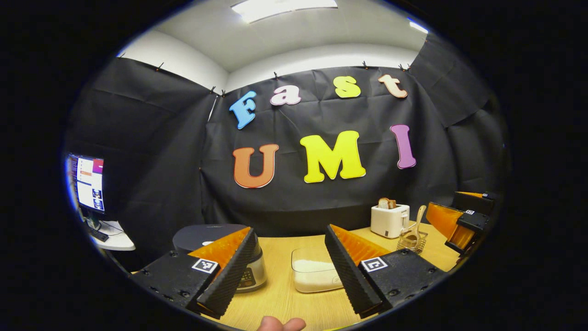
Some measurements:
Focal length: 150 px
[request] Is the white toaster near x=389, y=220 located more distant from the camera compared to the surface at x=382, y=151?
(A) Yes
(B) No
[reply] B
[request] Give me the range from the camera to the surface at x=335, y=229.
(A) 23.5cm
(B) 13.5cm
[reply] B
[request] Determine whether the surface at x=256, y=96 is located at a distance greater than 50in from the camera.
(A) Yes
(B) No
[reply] B
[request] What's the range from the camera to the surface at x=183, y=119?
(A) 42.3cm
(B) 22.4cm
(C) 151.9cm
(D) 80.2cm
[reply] D
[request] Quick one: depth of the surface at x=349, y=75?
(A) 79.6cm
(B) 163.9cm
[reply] A
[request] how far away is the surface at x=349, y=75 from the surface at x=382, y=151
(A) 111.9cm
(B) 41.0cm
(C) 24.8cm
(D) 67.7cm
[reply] D
